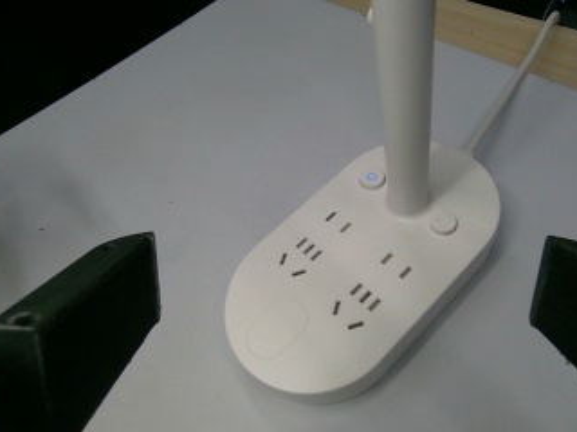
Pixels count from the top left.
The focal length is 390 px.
### Do you see a thin pole anywhere?
yes

